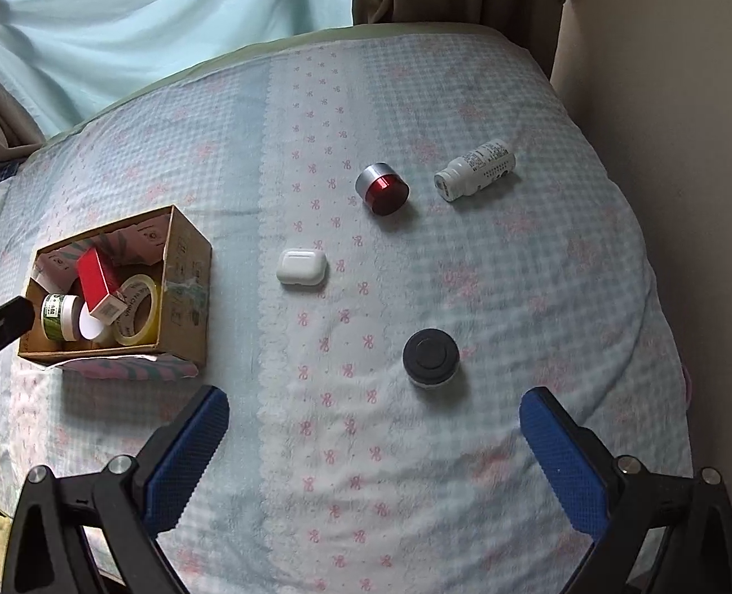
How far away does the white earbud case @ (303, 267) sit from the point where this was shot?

I'd estimate 39.3 centimetres.

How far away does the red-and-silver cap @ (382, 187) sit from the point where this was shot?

I'd estimate 38.5 centimetres.

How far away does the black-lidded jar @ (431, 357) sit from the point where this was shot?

I'd estimate 31.5 centimetres.

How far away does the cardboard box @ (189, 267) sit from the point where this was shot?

I'd estimate 37.1 centimetres.

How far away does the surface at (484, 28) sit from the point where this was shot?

I'd estimate 57.6 centimetres.

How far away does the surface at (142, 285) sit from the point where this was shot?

I'd estimate 39.8 centimetres.

